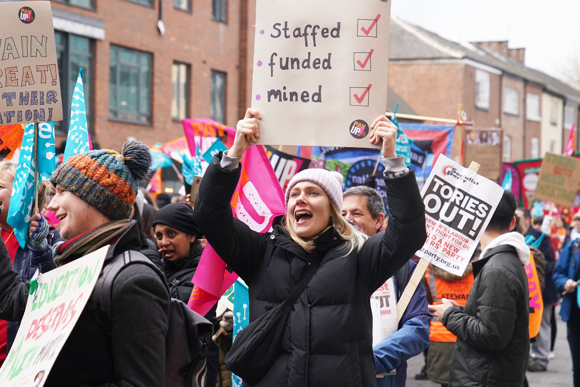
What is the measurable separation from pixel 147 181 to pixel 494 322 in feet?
8.20

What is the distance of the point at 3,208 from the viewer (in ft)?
13.7

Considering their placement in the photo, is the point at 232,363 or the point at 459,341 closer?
the point at 232,363

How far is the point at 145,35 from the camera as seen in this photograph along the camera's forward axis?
22.3 metres

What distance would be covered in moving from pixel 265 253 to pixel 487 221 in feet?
6.91

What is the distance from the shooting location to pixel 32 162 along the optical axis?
13.2 ft

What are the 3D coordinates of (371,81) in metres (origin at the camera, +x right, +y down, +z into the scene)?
(0.34, -0.47, 3.37)

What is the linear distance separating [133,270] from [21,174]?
1582 millimetres

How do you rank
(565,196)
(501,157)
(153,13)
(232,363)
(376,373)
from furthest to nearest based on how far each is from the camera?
(153,13) > (501,157) > (565,196) > (376,373) > (232,363)

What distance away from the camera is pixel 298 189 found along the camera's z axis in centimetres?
342

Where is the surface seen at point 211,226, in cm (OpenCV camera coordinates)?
(-31, 13, 318)

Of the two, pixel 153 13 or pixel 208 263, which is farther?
pixel 153 13

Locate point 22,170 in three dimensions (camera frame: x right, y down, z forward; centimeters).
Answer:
(-135, -12, 397)

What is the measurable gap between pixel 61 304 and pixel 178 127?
2143 centimetres

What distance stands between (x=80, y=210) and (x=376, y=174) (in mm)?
6366

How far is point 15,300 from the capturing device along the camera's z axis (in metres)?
2.90

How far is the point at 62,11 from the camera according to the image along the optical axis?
775 inches

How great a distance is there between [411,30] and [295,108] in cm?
4012

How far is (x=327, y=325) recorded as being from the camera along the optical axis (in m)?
3.09

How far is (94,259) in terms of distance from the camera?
2523 millimetres

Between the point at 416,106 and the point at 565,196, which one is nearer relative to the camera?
the point at 565,196

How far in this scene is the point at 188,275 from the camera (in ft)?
15.4

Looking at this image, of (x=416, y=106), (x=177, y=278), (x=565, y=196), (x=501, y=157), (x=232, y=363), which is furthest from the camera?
(x=416, y=106)
